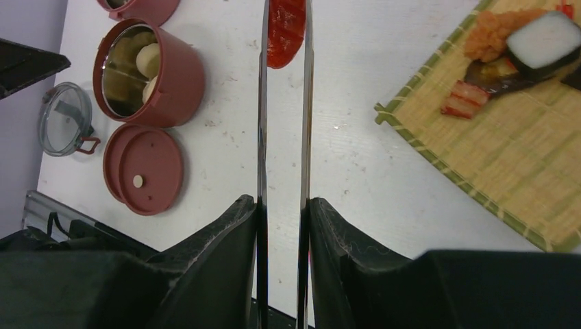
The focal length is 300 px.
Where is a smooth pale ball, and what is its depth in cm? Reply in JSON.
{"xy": [148, 56], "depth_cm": 44.4}
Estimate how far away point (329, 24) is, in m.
0.382
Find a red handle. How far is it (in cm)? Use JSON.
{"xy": [93, 140], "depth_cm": 55.1}
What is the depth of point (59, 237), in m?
0.609
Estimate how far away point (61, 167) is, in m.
0.634
